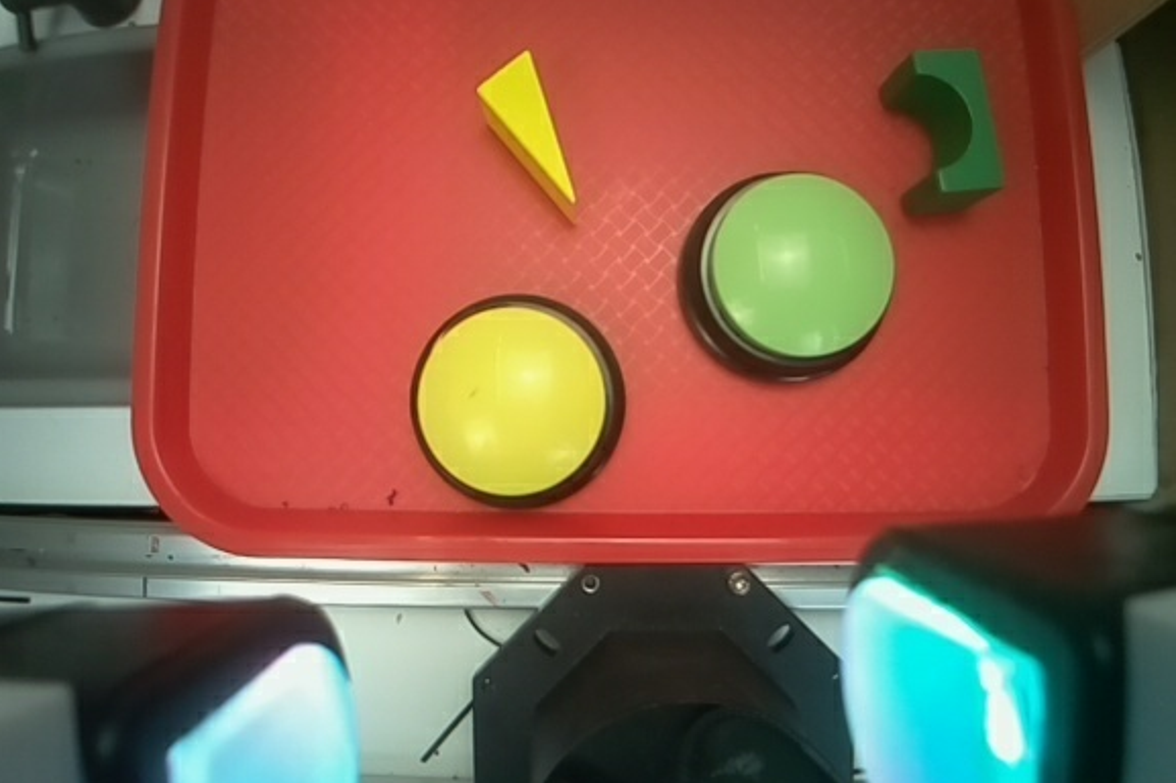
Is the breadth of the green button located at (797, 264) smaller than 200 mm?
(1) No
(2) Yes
(2) Yes
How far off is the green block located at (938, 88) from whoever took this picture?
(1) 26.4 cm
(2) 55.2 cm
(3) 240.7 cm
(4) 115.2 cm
(1) 26.4 cm
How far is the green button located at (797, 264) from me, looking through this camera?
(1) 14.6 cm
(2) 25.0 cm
(2) 25.0 cm
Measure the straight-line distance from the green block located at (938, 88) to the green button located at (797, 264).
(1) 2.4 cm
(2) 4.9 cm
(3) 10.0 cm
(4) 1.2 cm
(3) 10.0 cm
